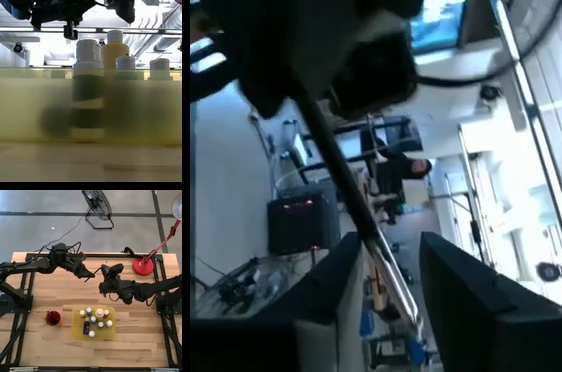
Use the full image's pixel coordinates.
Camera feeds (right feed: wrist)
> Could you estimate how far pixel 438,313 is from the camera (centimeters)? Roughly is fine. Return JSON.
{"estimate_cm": 9}
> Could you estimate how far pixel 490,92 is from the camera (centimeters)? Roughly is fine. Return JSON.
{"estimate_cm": 530}
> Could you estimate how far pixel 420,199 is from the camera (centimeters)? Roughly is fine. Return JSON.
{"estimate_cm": 311}
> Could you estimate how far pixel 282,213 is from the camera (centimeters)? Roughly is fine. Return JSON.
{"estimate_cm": 288}
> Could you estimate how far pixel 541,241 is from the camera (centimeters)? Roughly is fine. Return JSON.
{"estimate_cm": 448}
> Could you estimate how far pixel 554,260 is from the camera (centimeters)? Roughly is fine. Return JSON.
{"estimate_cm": 434}
